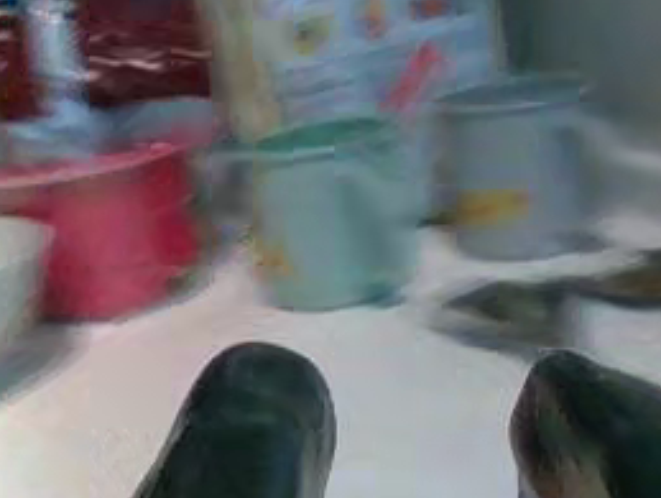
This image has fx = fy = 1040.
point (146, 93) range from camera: 60.7 cm
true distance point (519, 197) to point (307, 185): 10.6 cm
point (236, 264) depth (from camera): 58.7 cm
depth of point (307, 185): 47.5 cm
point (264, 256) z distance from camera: 50.8 cm
